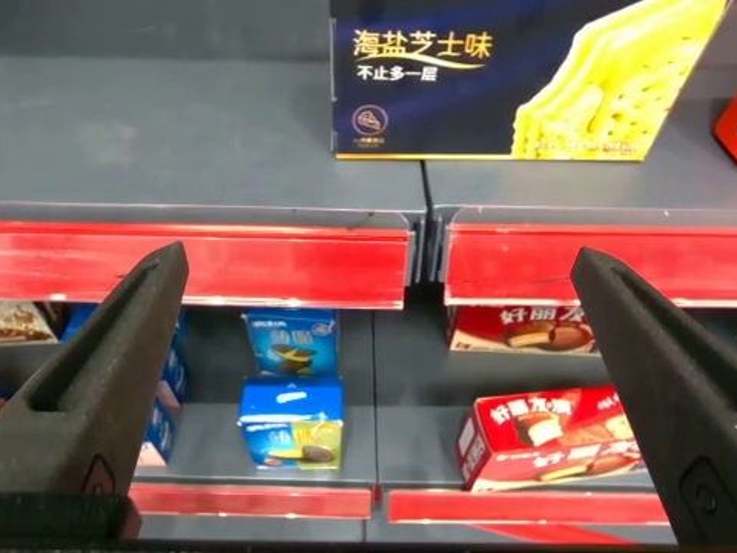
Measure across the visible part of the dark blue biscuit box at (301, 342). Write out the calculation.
True size ≈ 9.3 cm
Opposite edges: (252, 342), (337, 342)
Size in pixels = 337 - 252 = 85 px
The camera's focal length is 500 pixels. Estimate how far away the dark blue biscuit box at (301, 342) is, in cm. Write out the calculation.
Depth = focal length × true size / size in pixels = 500 × 9.3 / 85 = 54.7 cm
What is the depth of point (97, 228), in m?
0.23
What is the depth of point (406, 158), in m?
0.25
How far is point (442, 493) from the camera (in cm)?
53.3
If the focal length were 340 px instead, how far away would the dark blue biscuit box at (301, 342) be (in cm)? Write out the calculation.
Depth = focal length × true size / size in pixels = 340 × 9.3 / 85 = 37.2 cm
